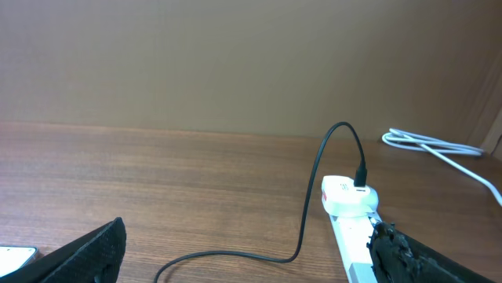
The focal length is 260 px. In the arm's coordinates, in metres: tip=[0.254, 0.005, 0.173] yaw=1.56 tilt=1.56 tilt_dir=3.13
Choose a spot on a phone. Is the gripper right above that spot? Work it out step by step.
Phone: at (16, 255)
Going straight down, the gripper lands: below the picture
Gap right in the picture: about -0.258 m
Gap up in the picture: about 0.133 m
Picture right, in the arm's axes = (cos(yaw), sin(yaw)) = (cos(1.56), sin(1.56)) = (0.011, 1.000)
Picture up, in the arm's axes = (-sin(yaw), cos(yaw)) = (-1.000, 0.011)
Move = gap right * picture right + gap up * picture up = -0.258 * (0.011, 1.000) + 0.133 * (-1.000, 0.011) = (-0.136, -0.257) m
Target = tip + move = (0.254, 0.005) + (-0.136, -0.257) = (0.118, -0.252) m
Length of the move = sqrt((-0.136)^2 + (-0.257)^2) = 0.291 m
Lined up (within 0.02 m)? 0.291 >= 0.02, so no
